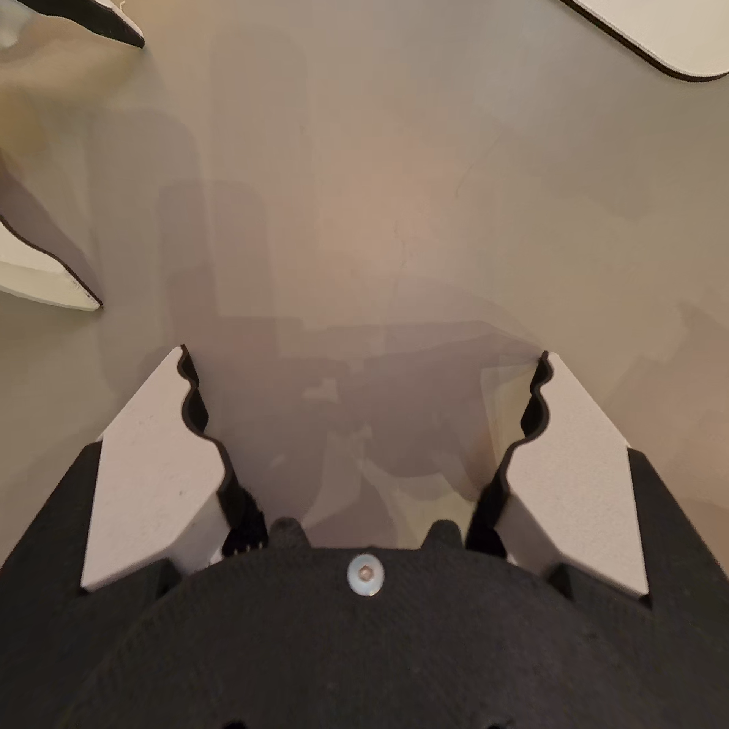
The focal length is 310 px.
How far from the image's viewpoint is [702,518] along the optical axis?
0.128 m

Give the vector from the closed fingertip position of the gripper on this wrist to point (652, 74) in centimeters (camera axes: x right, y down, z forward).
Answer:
(15.5, -14.1, 1.3)

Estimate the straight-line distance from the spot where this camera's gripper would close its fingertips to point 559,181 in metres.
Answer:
0.125

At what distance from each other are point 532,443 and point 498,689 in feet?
0.170

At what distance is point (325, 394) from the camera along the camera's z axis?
0.137 m

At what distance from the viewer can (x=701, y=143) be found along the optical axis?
0.158 meters

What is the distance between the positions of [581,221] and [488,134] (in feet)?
0.217

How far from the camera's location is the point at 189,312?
0.143 meters

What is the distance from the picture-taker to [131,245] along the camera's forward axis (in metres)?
0.148

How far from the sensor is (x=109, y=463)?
0.071 m

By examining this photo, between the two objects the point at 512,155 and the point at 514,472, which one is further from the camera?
the point at 512,155

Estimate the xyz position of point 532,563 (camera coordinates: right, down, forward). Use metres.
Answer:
(0.034, 0.040, 0.062)

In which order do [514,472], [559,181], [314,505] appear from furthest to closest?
1. [559,181]
2. [314,505]
3. [514,472]

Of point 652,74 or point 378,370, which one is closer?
point 378,370

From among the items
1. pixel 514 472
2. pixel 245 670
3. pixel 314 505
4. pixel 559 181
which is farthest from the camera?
pixel 559 181

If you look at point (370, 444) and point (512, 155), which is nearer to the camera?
point (370, 444)

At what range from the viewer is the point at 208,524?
63mm

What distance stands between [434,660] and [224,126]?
0.218 meters

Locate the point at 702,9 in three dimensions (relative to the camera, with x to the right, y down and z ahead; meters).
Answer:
(0.186, -0.195, 0.168)

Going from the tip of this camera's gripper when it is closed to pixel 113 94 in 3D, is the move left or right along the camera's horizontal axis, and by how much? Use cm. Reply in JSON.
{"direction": "left", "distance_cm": 13.3}

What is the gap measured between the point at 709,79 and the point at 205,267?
28.3 cm

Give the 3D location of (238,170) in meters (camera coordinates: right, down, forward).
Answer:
(-0.064, -0.099, 0.155)

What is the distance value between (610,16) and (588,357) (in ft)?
0.628

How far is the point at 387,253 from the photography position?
14.9cm

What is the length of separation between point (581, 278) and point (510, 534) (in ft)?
0.435

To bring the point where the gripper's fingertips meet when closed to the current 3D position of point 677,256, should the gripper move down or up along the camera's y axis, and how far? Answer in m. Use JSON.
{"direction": "up", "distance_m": 0.037}

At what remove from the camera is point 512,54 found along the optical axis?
167mm
